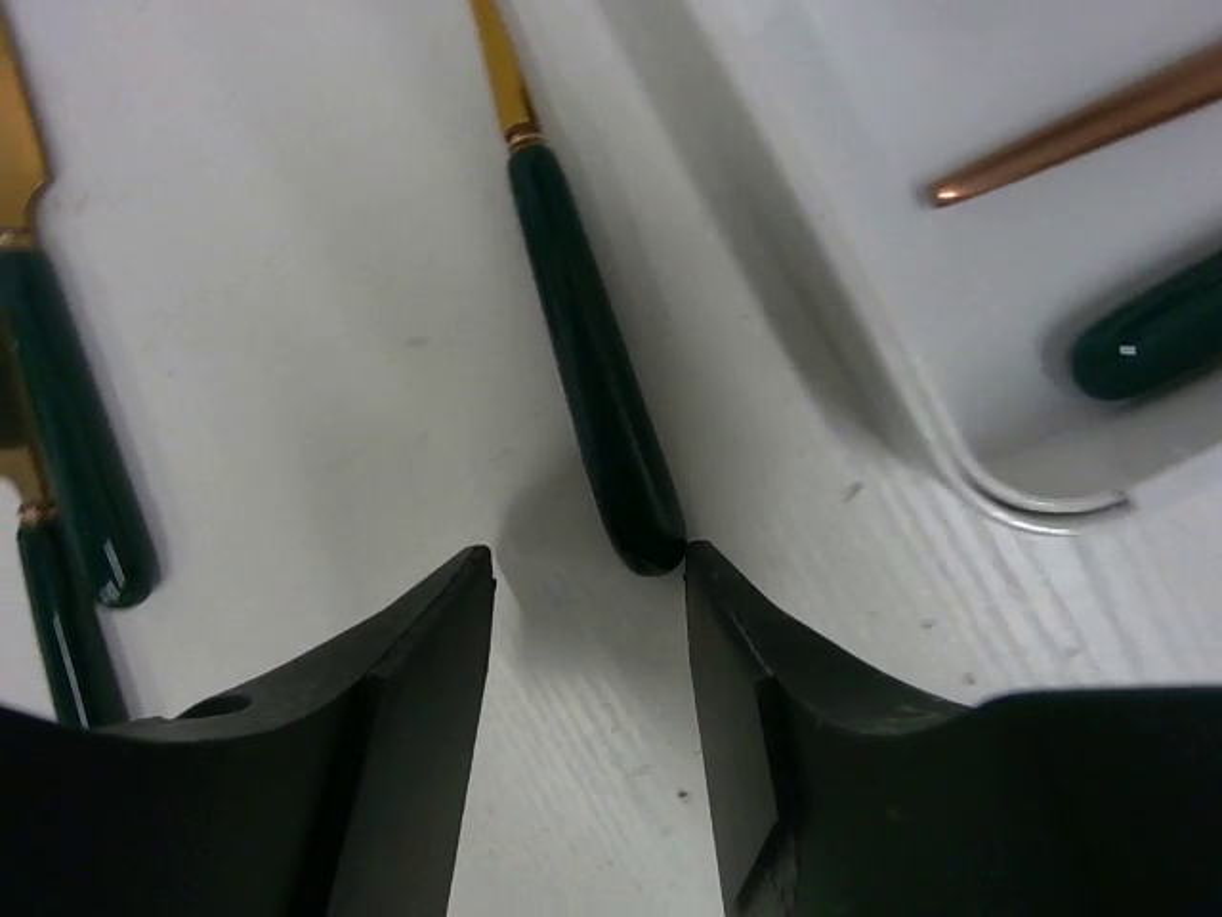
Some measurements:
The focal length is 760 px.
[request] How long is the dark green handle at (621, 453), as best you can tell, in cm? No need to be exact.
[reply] 8
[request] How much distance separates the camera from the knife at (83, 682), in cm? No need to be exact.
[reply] 17
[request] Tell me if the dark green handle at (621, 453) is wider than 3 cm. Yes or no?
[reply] No
